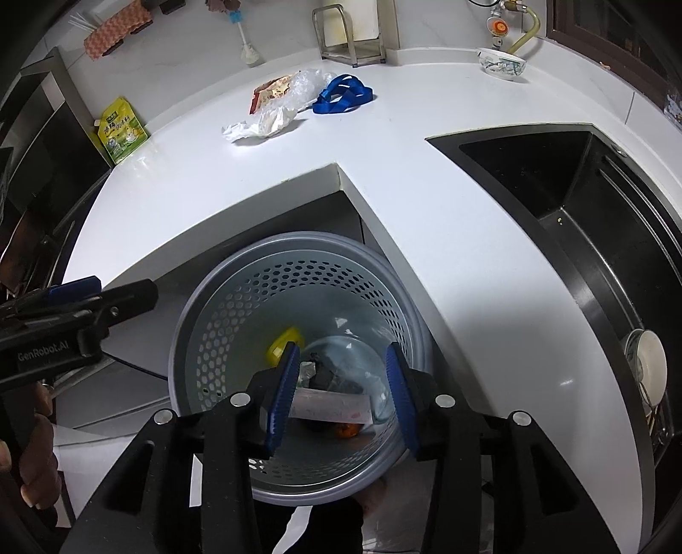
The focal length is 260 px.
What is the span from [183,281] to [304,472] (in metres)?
0.263

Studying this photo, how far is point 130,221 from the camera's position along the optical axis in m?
0.260

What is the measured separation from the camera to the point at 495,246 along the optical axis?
0.154 m

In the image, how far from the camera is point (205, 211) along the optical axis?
8.80 inches

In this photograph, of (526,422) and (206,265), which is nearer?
(526,422)

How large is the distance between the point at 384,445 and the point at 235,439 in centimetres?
15.3

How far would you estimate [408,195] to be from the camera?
188 mm

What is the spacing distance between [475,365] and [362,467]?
0.121 metres

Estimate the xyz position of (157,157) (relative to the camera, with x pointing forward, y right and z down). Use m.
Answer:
(0.358, -0.351, -0.254)

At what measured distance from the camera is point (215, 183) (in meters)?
0.245

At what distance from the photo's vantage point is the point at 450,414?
7.0cm

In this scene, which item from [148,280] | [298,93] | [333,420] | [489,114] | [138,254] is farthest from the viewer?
[333,420]

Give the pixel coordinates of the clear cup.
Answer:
(358, 362)

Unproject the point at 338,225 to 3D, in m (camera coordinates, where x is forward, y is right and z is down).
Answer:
(0.304, -0.005, -0.078)

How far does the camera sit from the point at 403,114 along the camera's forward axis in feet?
0.851

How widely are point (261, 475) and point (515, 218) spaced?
0.308m

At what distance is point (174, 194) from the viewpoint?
0.850 feet
